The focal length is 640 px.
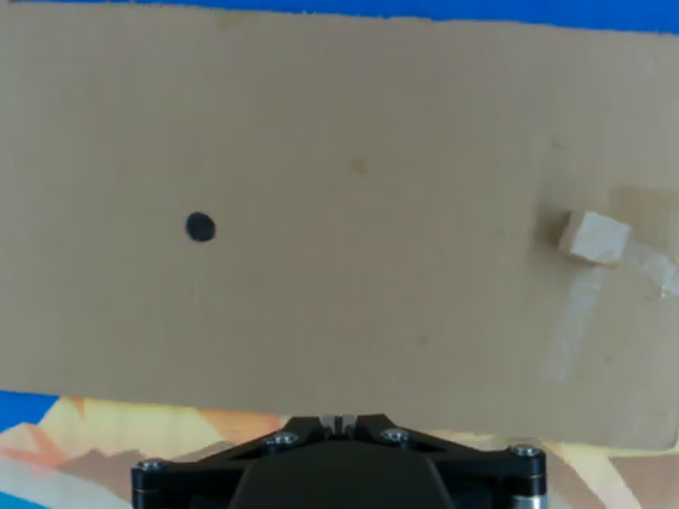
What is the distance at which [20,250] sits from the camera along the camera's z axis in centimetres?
45.0

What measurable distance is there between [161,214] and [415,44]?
0.697 feet

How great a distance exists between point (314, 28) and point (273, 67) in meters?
0.039

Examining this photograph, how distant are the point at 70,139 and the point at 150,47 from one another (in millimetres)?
86

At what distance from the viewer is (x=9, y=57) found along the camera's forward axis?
1.473 ft

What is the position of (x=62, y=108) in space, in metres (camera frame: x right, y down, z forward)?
(-0.193, -0.102, 0.451)

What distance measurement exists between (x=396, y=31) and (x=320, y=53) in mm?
55

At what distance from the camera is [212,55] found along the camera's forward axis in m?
0.452

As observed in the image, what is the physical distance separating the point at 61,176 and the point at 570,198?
35.6 cm

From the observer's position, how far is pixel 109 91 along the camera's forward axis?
1.481ft

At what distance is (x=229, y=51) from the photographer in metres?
0.452

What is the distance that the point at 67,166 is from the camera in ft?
1.485

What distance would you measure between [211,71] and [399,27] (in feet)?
0.442

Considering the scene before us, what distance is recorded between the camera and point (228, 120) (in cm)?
45.1

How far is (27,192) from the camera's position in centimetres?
45.3

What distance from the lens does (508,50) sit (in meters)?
0.441

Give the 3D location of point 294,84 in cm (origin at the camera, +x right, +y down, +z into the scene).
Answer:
(-3.1, -11.9, 44.9)

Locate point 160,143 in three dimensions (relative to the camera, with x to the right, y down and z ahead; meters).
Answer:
(-0.126, -0.078, 0.452)
